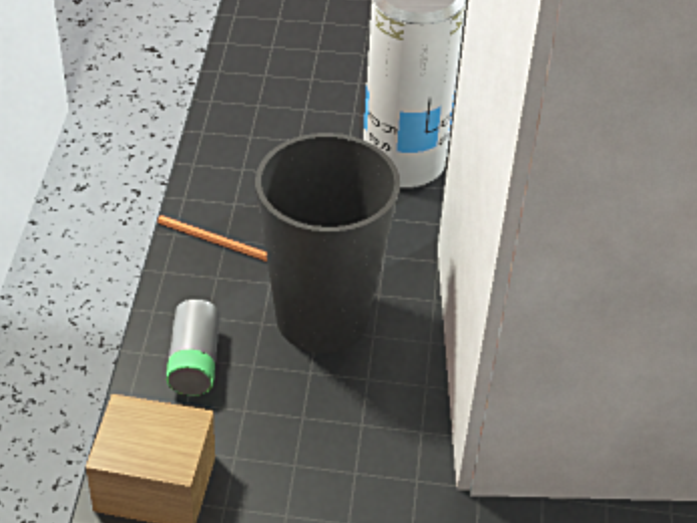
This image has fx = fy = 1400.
pixel (657, 101)-to-block at pixel (151, 461) depth gap (centimetres) ... 14.4
Distance (the cup at pixel (326, 260), the battery at pixel (193, 349)) (centimetres) ... 9.3
range to the can at pixel (414, 69) (centimetres) ... 82.4
pixel (400, 151) depth (from camera) (centimetres) ... 87.0
the battery at pixel (193, 349) depth from viewpoint (centimetres) ... 76.3
